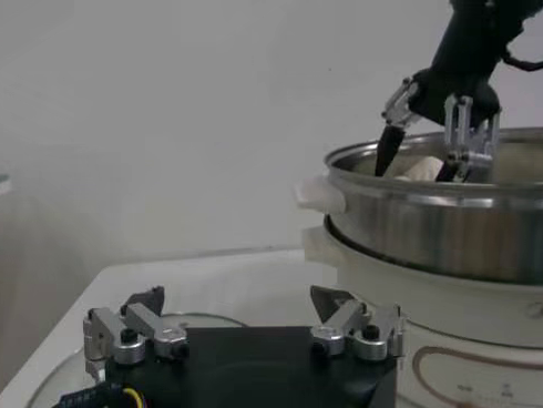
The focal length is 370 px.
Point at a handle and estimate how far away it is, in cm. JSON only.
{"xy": [318, 195], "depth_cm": 35.5}
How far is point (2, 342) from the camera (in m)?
0.834
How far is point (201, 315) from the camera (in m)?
0.523
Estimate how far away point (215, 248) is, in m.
0.734
